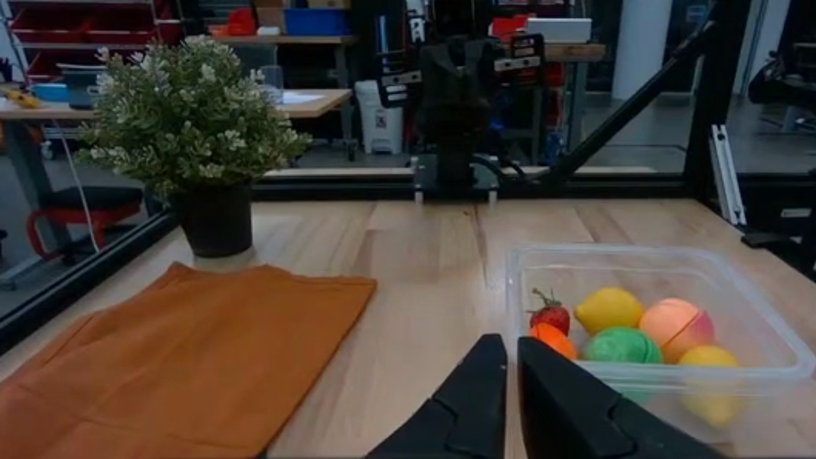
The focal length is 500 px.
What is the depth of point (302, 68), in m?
4.523
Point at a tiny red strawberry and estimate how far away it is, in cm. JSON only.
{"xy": [553, 316], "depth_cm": 36.7}
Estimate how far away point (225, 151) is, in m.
0.468
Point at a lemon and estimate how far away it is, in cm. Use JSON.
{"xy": [612, 308], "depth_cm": 37.8}
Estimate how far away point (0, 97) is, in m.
2.150
